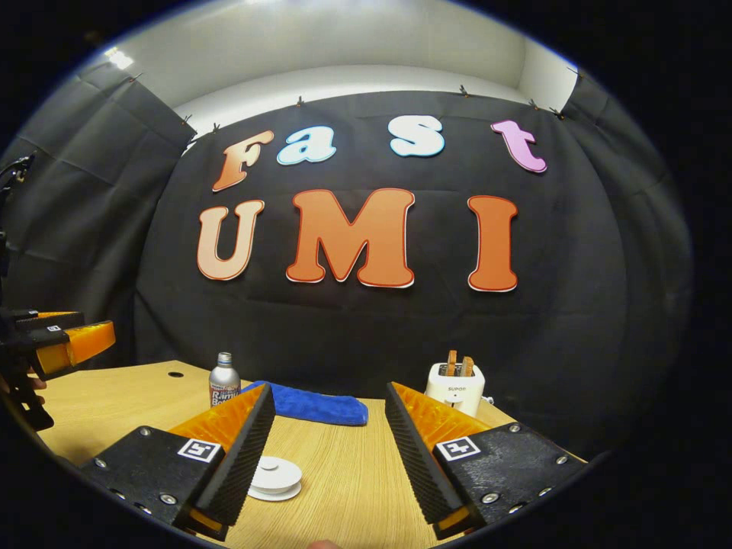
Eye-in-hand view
- real distance the surface at [249, 280] to the blue cloth located at [313, 408]: 48.5 centimetres.
- the surface at [348, 412] depth: 50.2 centimetres.
- distance from camera to the surface at [264, 299]: 70.6 centimetres.
- real distance the surface at [521, 335] to the surface at [306, 278]: 65.1 centimetres.
- Euclidean distance the surface at [319, 412] to the surface at [322, 303]: 34.3 centimetres.
- depth to the surface at [319, 412]: 49.0 centimetres.
- the blue cloth located at [313, 408] depth (from camera): 50.9 centimetres.
- the surface at [249, 280] distance from viewpoint: 71.9 centimetres.
